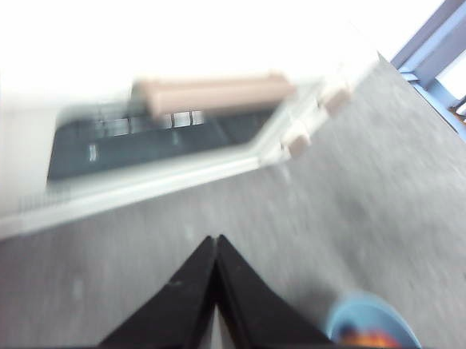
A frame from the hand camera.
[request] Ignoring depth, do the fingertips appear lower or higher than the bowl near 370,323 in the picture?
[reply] The fingertips are higher in the picture.
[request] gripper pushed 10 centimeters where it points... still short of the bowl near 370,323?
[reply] yes
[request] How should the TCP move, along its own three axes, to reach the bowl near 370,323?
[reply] The gripper should go 6.5 inches to the right, 9.2 inches down and 7.8 inches forward.
